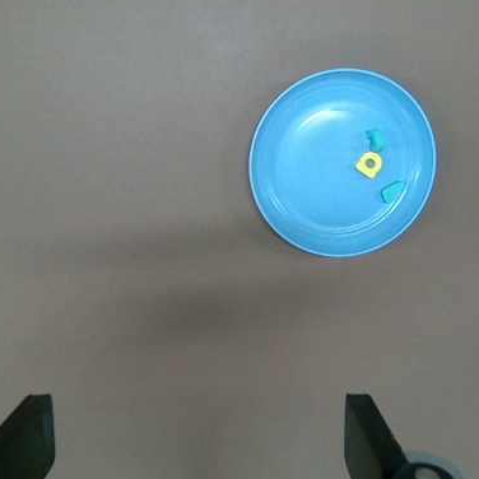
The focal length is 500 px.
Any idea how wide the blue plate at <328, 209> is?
19.5 cm
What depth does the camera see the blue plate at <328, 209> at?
54.2 cm
